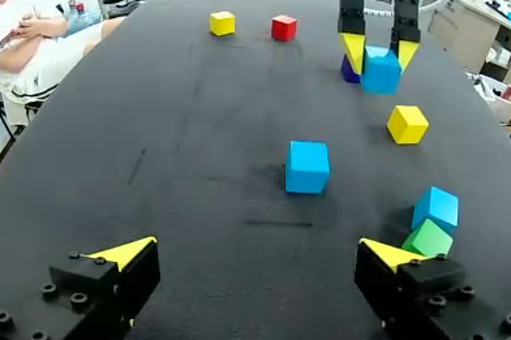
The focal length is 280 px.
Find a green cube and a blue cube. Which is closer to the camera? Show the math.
Green cube: pixel (428, 240), depth ≈ 16.1 cm
Blue cube: pixel (305, 175), depth ≈ 20.6 cm
Comparison: 16.1 < 20.6
Closer: green cube
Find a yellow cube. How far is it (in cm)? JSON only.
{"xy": [407, 124], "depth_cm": 24.7}
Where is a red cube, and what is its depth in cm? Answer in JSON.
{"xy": [283, 22], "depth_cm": 39.5}
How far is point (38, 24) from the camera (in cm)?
86.8
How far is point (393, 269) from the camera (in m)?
0.071
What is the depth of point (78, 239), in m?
0.176
